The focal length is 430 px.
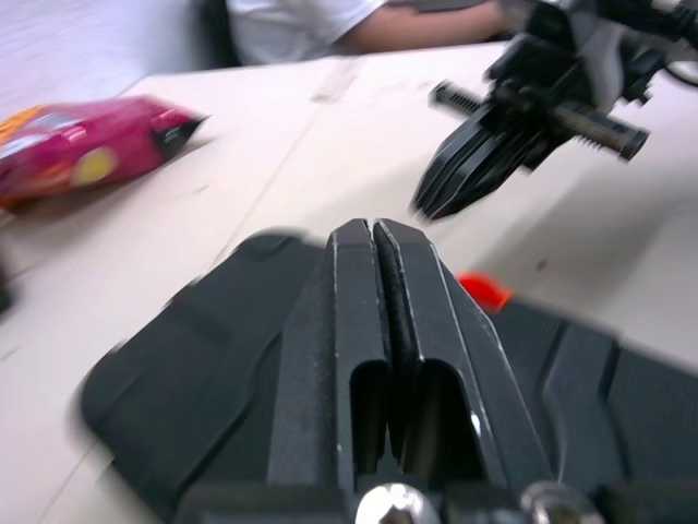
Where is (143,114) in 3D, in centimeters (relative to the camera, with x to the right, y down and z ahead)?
(-21.6, -15.3, 44.8)

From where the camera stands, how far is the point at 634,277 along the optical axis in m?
0.243

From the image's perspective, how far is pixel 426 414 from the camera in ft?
0.202

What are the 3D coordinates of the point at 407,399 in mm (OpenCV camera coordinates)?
(8, 20, 61)

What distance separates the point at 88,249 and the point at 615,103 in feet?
1.367

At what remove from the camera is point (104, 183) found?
1.533 feet

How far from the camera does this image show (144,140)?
0.447m

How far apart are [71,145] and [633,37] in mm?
424

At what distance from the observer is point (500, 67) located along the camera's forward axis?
0.210 meters

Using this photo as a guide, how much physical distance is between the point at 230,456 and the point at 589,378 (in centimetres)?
14.4

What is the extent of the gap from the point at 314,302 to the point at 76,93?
0.700 meters

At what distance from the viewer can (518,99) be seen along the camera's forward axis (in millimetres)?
210

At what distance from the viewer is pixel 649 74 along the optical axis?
21.8 cm

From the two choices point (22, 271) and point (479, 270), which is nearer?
point (479, 270)

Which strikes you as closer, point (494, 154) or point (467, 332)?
point (467, 332)

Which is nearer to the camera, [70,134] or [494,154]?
[494,154]

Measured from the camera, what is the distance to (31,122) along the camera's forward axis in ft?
1.323

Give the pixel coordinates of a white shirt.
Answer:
(316, 23)
